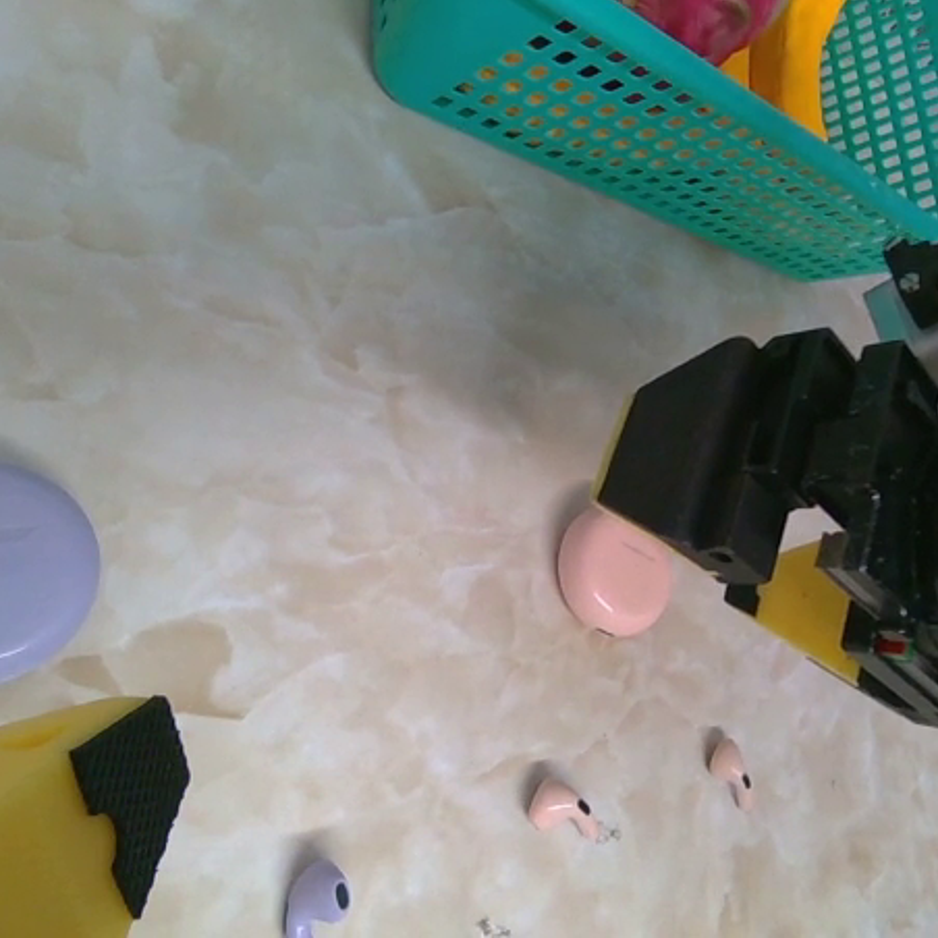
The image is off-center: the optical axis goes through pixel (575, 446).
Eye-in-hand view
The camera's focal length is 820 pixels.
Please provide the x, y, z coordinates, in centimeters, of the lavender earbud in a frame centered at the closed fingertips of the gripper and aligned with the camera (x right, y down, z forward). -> (-6.7, 8.1, 11.4)
